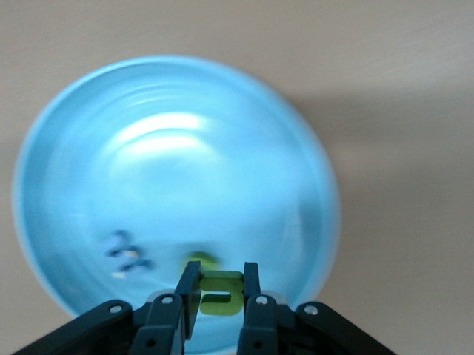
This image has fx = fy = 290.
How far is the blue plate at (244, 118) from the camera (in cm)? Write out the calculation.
Real span ≈ 20.6 cm
Edges: (13, 189), (335, 178)
Span in pixels = √((335 − 13)² + (189 − 178)²) = 322 px
Distance = focal length × real span / span in pixels = 290 × 20.6 / 322 = 18.6 cm
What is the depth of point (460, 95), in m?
0.176
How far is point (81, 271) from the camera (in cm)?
20.9
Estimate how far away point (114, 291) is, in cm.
21.3
